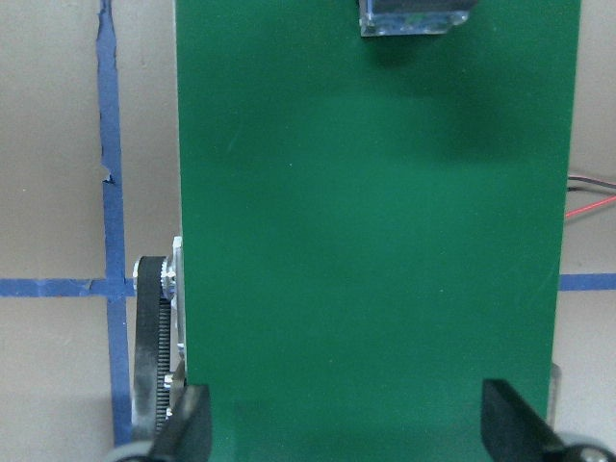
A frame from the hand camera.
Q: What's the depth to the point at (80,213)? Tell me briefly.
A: About 9.2 in from the camera.
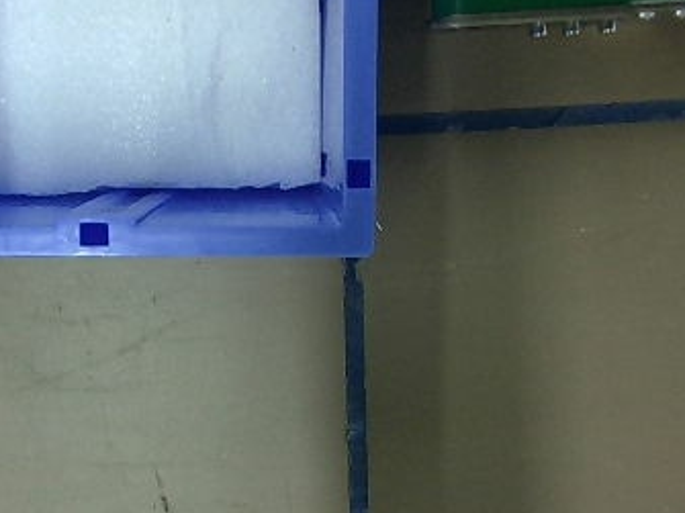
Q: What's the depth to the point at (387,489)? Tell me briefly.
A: About 19.7 in from the camera.
